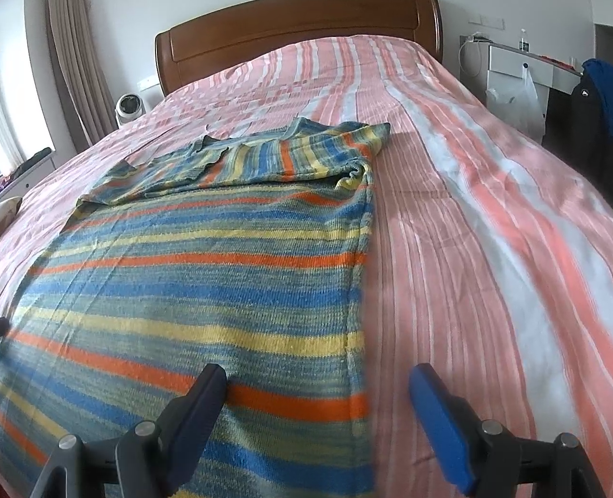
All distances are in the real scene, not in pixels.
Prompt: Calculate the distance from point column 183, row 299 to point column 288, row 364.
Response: about 0.074m

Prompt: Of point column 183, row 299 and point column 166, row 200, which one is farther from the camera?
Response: point column 166, row 200

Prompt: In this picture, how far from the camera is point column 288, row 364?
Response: about 0.116m

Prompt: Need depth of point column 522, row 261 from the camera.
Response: about 0.151m

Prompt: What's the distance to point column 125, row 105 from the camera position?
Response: about 1.682m

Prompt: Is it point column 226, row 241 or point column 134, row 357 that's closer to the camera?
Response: point column 134, row 357

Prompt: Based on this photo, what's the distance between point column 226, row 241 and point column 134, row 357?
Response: about 0.094m

